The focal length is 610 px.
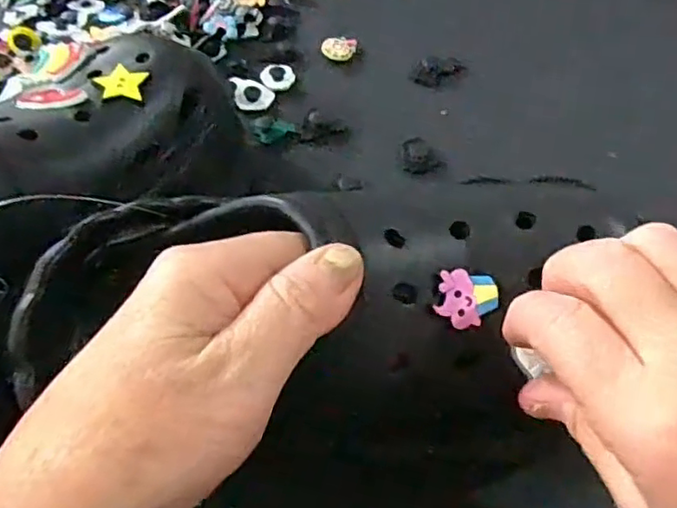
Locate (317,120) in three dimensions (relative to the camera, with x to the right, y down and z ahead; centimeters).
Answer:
(-1.2, -9.1, 41.1)

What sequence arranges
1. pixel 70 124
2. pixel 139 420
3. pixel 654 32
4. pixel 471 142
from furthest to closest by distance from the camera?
pixel 654 32 > pixel 471 142 > pixel 70 124 > pixel 139 420

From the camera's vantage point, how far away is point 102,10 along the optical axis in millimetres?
504

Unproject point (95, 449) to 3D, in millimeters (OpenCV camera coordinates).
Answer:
(-57, 46, 160)

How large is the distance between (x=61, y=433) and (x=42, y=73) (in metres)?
0.228

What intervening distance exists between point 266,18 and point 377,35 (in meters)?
0.088

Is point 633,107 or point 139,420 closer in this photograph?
point 139,420

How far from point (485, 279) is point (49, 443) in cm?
14.0

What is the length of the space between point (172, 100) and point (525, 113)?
0.228m

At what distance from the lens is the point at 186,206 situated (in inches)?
9.44

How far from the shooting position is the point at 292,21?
47.7cm

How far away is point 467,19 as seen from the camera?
459 millimetres

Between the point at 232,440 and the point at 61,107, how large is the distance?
0.693 feet

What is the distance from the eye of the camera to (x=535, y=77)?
1.384 feet

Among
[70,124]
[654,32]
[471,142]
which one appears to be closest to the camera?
[70,124]

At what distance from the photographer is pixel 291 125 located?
40.8 centimetres

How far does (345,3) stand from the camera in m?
0.484

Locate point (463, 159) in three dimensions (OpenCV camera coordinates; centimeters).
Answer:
(8.1, -6.0, 37.8)

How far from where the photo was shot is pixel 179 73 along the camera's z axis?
332 mm

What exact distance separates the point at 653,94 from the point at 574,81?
0.057 metres

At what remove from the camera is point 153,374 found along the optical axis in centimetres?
16.3

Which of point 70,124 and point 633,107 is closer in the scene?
point 70,124

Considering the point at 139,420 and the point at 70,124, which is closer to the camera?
the point at 139,420
